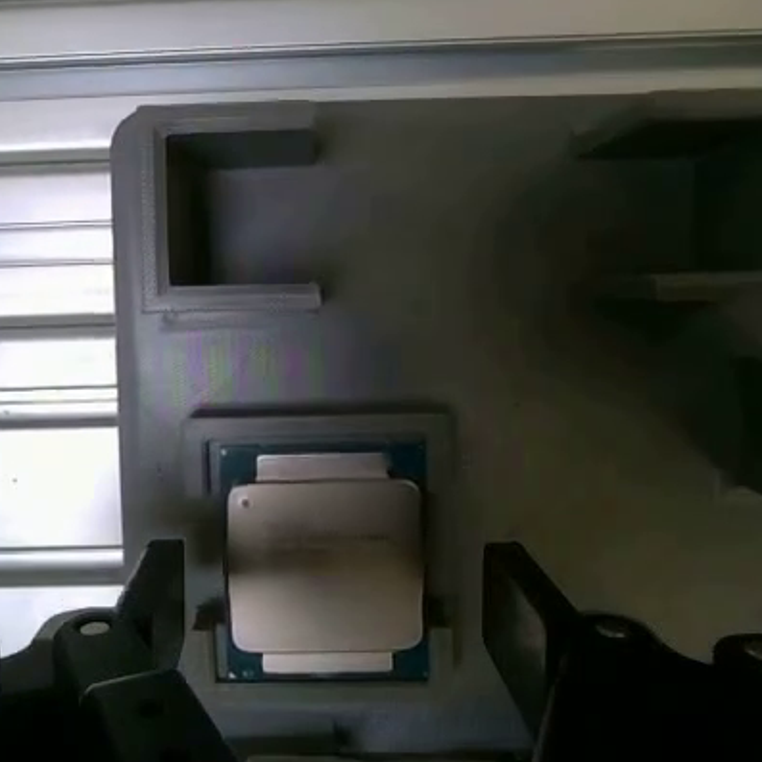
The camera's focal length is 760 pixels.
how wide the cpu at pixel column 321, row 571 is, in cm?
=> 4.3cm
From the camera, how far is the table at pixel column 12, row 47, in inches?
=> 7.1in
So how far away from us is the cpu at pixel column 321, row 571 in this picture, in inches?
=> 6.3in
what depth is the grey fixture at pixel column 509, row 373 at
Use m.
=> 0.173m
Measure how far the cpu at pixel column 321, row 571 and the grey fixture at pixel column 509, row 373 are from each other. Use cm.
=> 6.1cm
